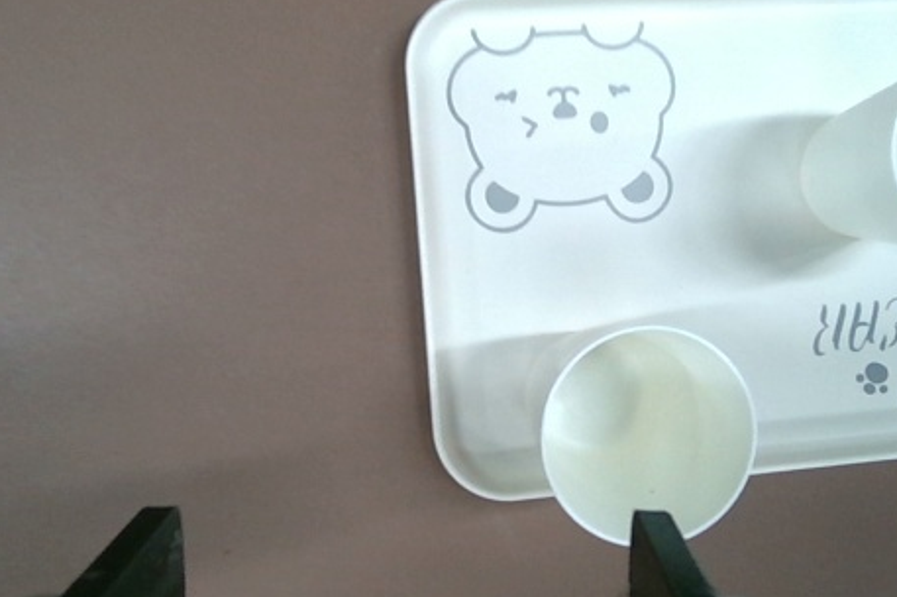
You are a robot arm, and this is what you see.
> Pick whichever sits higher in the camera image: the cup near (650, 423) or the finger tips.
the cup near (650, 423)
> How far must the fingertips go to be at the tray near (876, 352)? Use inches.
11.1
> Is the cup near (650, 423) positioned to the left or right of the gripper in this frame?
right
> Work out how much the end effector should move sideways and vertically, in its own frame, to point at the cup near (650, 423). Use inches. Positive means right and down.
(3.9, 1.0)
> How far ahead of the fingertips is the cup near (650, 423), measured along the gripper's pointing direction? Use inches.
7.0
